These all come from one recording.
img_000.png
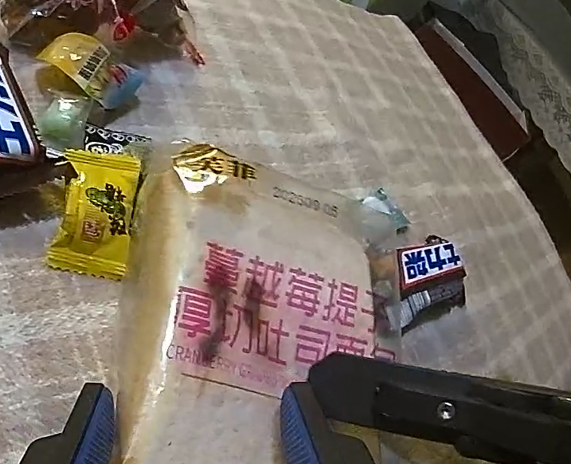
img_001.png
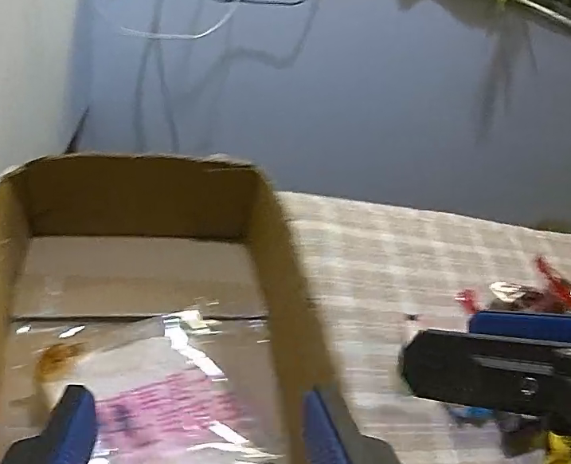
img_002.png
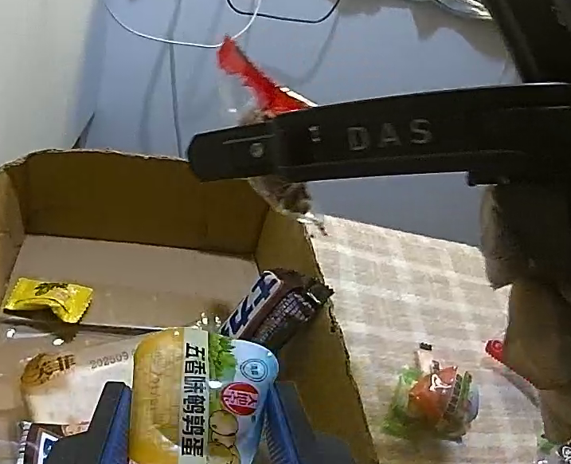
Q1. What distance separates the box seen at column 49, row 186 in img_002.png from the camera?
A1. Approx. 27.2 cm

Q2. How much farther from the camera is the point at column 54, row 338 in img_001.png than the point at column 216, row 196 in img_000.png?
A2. 10.4 cm

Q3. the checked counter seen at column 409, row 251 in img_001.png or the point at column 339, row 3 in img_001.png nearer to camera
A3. The checked counter seen at column 409, row 251 in img_001.png

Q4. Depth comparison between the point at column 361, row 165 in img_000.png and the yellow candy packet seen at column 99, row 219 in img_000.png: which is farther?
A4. The point at column 361, row 165 in img_000.png

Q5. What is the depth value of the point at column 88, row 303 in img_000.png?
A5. Approx. 14.2 cm

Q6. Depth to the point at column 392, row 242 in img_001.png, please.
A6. Approx. 39.5 cm

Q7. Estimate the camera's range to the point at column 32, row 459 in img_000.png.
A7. Approx. 7.6 cm

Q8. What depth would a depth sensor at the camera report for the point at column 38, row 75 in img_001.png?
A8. Approx. 47.2 cm

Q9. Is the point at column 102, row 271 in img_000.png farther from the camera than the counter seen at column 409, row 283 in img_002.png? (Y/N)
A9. N

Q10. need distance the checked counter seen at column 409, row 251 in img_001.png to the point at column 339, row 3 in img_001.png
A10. Approx. 48.4 cm

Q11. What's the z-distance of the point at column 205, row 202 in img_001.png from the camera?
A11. Approx. 32.6 cm

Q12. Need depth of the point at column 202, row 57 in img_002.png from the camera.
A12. Approx. 71.4 cm

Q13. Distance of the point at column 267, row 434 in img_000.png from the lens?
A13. Approx. 11.5 cm

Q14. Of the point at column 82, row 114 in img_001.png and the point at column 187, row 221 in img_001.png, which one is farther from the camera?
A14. The point at column 82, row 114 in img_001.png

